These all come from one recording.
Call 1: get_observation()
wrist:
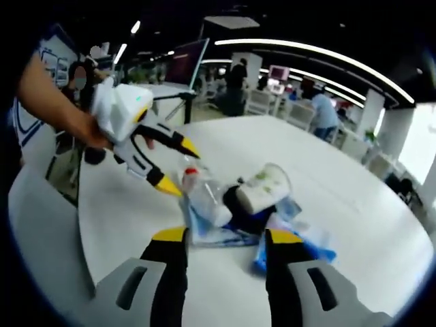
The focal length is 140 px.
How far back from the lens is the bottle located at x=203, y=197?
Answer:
22.4 cm
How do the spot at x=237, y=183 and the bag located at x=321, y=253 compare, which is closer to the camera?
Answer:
the bag located at x=321, y=253
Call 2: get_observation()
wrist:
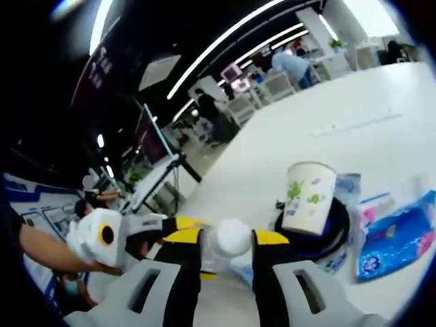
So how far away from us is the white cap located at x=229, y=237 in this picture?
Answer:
10.2 cm
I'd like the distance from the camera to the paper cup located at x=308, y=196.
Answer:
13.6 cm
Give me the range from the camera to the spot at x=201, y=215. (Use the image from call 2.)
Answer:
38.8 cm
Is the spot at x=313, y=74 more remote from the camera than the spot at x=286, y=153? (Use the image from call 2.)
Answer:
yes
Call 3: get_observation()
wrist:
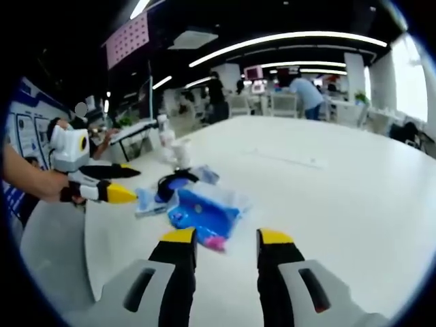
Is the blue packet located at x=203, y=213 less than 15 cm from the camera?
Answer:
no
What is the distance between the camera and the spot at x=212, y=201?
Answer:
23.8 cm
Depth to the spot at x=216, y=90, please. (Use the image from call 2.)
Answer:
453.0 cm
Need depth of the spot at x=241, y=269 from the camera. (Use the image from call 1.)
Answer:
17.0 cm
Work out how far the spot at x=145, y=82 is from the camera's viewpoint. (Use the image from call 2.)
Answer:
245.1 cm
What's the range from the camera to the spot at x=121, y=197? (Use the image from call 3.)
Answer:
17.0 cm
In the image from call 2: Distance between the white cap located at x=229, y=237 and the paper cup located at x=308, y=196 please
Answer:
9.6 cm
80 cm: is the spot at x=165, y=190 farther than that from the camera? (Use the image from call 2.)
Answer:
yes
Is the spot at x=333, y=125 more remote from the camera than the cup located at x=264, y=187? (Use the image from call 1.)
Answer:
yes
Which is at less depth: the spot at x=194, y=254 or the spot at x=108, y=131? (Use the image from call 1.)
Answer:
the spot at x=108, y=131
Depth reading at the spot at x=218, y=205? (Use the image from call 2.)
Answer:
37.8 cm
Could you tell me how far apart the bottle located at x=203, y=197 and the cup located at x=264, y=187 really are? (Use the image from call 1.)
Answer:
9.9 cm
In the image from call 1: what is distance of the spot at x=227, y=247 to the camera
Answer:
19.9 cm
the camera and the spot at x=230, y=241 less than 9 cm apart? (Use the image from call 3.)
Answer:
no
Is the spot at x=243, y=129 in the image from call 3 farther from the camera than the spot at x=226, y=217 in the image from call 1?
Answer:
yes
